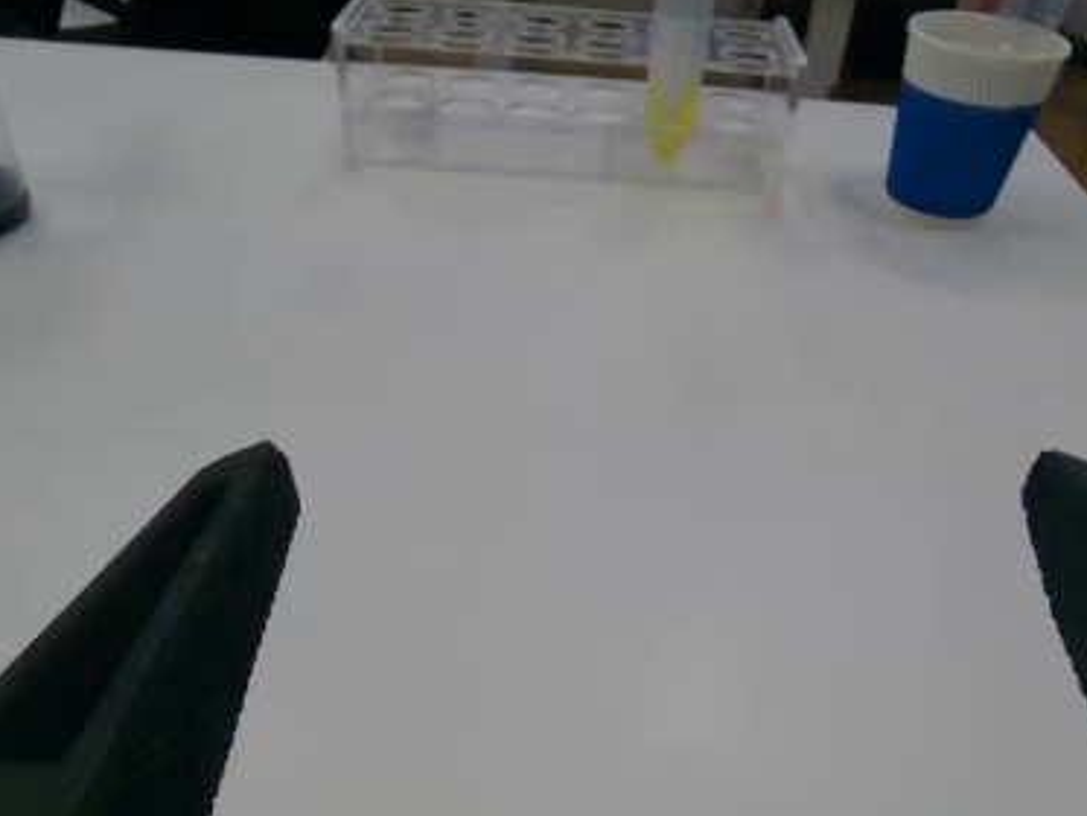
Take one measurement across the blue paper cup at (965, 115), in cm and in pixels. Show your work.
True size ≈ 6.5 cm
Edges: (897, 105), (1030, 125)
Size in the image = √((1030 − 897)² + (125 − 105)²) = 134 px
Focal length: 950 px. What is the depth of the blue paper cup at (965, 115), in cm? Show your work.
Depth = focal length × true size ÷ size in the image = 950 × 6.5 ÷ 134 = 46.1 cm
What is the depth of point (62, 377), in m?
0.363
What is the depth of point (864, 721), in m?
0.270
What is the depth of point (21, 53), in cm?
61.4
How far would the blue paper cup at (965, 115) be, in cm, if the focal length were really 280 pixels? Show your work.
Depth = focal length × true size ÷ size in the image = 280 × 6.5 ÷ 134 = 13.6 cm
